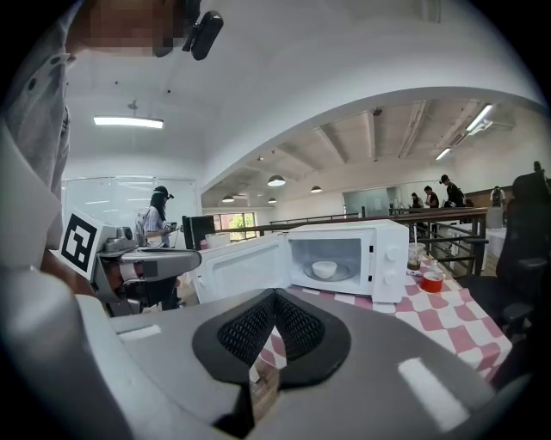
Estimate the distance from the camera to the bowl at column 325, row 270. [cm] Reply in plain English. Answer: 48 cm from the camera.
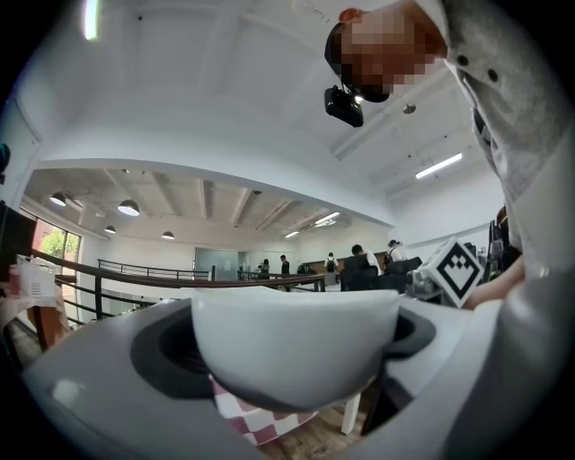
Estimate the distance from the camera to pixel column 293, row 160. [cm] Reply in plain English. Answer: 204 cm from the camera.
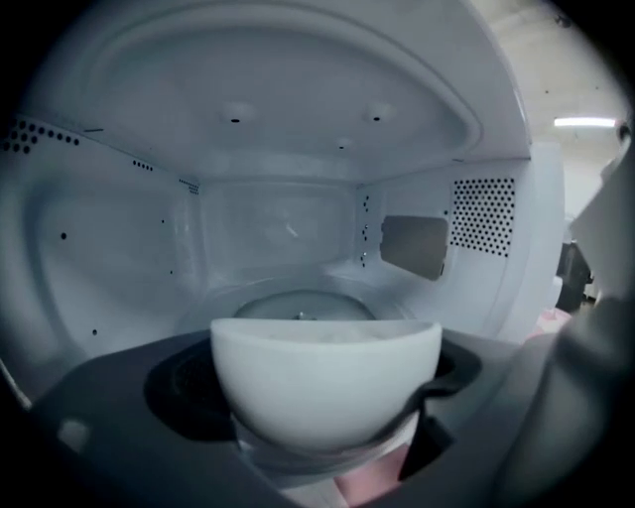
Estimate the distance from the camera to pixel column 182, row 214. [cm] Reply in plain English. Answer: 17 cm from the camera.
